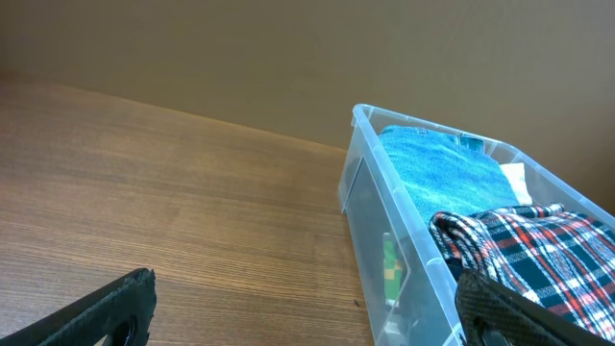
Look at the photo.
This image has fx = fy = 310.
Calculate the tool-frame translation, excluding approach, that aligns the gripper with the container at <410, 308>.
The gripper should go 7.4 cm right and 11.3 cm down.
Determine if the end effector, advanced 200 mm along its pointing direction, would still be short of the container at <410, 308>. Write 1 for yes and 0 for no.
0
